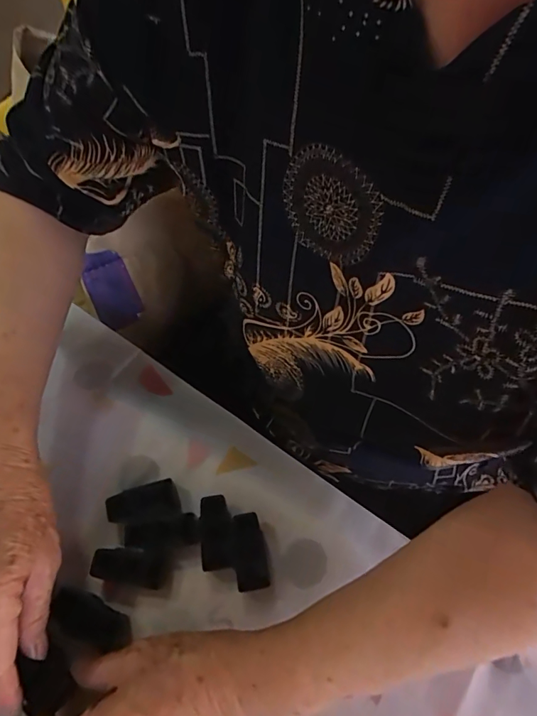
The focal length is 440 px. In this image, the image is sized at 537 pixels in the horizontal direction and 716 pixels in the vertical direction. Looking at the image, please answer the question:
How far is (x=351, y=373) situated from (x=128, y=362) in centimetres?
21.9

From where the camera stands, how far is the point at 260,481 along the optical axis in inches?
13.89

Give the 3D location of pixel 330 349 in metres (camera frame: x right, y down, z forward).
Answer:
(0.044, -0.006, 0.306)

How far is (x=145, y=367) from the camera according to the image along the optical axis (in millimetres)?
413

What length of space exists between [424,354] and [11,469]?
0.872 feet

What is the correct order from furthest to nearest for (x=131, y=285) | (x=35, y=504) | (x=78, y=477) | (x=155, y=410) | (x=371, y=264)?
(x=131, y=285) > (x=155, y=410) > (x=78, y=477) > (x=35, y=504) > (x=371, y=264)

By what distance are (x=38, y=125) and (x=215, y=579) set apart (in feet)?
1.081

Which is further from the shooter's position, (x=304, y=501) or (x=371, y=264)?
(x=304, y=501)

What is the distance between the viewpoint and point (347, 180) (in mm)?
211

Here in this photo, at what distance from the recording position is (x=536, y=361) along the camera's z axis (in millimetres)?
210

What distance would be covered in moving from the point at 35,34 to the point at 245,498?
1.679 ft

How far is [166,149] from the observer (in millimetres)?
282

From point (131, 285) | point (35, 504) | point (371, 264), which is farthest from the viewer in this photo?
point (131, 285)

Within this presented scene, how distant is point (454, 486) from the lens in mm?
405

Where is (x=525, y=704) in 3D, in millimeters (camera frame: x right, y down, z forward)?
(165, 222, 279)

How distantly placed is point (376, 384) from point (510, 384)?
8.8 cm

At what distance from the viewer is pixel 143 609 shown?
0.312m

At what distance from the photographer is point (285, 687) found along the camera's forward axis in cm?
23.7

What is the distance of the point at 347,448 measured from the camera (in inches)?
14.46

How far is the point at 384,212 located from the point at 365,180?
1.8 centimetres

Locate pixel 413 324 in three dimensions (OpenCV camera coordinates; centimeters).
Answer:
(8.3, -1.9, 24.7)

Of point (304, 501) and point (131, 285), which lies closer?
point (304, 501)

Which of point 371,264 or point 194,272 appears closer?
point 371,264
